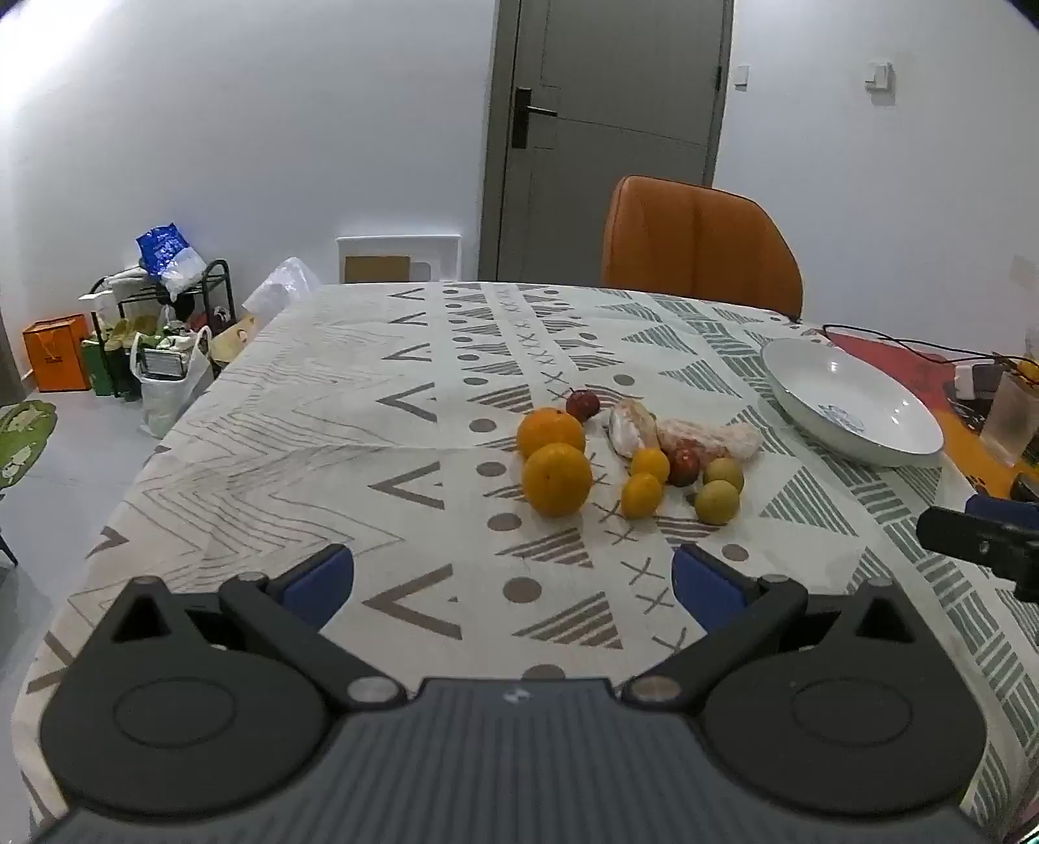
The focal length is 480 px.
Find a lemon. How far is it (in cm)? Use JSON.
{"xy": [643, 493], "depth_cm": 26.9}
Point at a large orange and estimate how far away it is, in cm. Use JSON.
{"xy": [543, 426], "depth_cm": 29.0}
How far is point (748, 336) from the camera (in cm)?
54.1
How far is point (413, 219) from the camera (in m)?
1.624
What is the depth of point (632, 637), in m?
0.205
